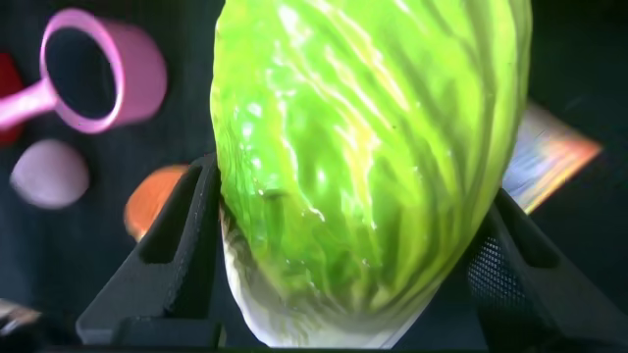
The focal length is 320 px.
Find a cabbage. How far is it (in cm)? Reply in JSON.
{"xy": [367, 101], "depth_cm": 6.9}
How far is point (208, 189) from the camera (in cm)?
10.3
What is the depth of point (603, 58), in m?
0.191
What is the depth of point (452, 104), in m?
0.069
